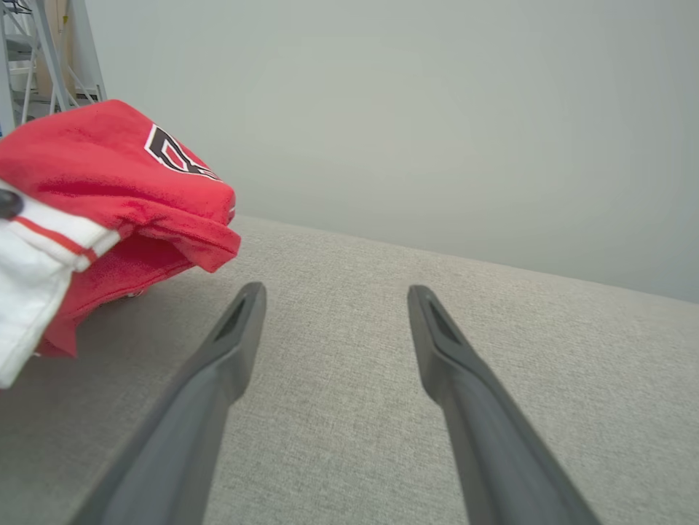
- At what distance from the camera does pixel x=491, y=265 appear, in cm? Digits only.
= 40.8
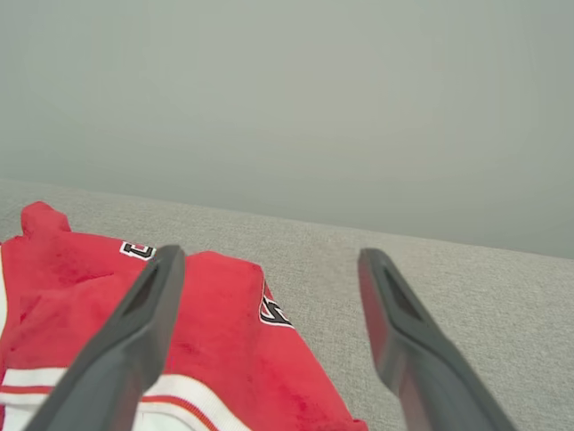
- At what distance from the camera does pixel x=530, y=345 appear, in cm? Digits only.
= 31.0
